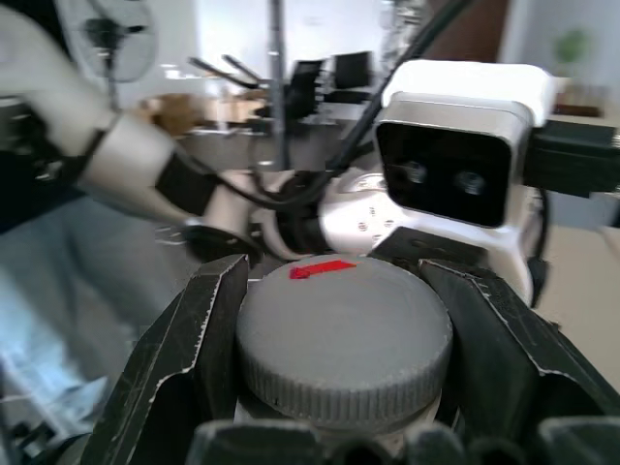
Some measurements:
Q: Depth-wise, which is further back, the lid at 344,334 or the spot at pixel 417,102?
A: spot at pixel 417,102
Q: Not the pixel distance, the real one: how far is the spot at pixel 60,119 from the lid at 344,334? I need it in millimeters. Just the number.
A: 227
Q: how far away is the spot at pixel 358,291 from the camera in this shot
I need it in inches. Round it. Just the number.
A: 4
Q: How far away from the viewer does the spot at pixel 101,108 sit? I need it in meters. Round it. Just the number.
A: 0.24
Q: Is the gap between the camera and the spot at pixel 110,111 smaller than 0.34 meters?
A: Yep.
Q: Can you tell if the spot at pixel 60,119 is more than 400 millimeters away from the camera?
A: Nope.
